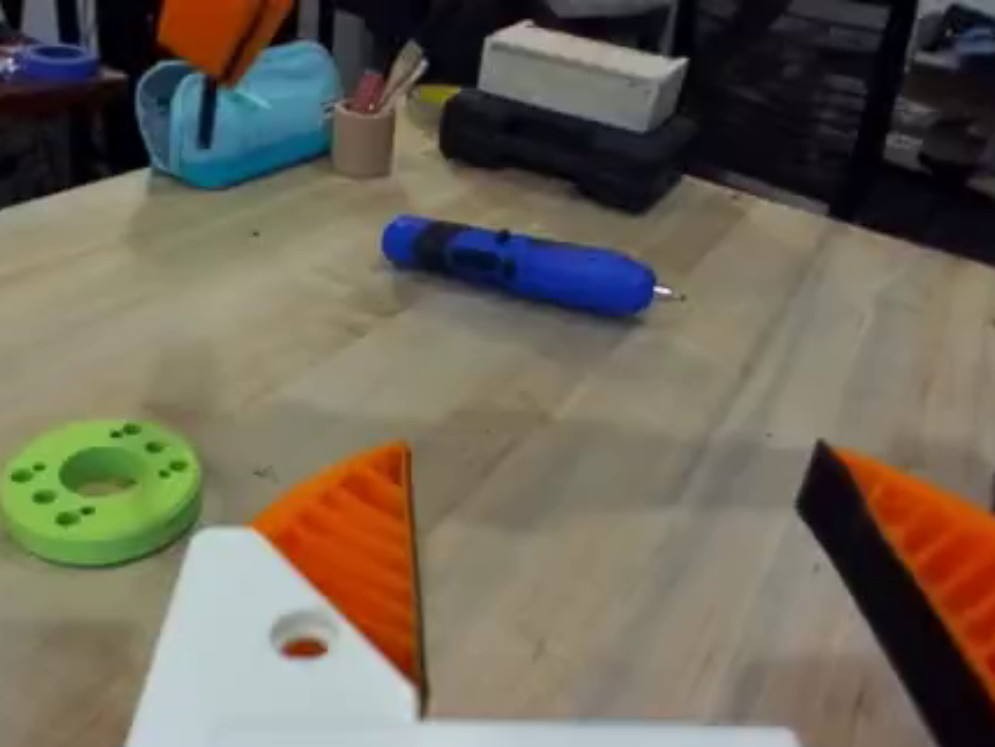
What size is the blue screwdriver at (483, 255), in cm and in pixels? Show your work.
Real size ≈ 20.7 cm
Opposite edges: (385, 233), (657, 295)
Size in pixels = √((657 − 385)² + (295 − 233)²) = 279 px
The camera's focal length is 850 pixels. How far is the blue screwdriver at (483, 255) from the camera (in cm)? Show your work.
Distance from the camera = focal length × real size / size in pixels = 850 × 20.7 / 279 = 63.1 cm
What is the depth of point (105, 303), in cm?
55.8
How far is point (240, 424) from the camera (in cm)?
46.7
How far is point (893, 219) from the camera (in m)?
1.347
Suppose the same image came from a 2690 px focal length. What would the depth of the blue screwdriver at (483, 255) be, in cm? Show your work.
Distance from the camera = focal length × real size / size in pixels = 2690 × 20.7 / 279 = 199.6 cm
